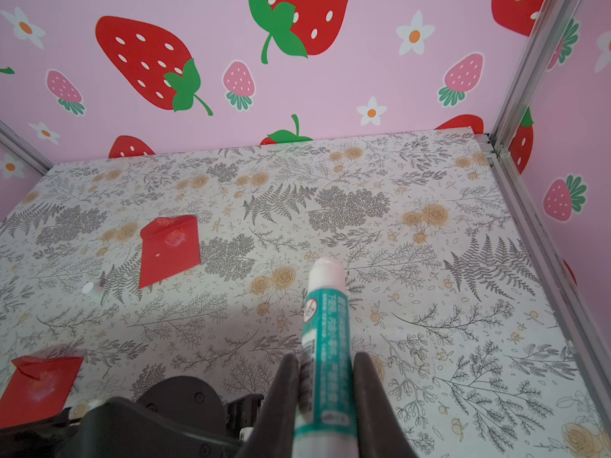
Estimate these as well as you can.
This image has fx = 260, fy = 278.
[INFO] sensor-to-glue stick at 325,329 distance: 90 mm
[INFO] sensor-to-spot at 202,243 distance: 487 mm
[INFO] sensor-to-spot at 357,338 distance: 337 mm
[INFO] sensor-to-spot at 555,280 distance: 357 mm
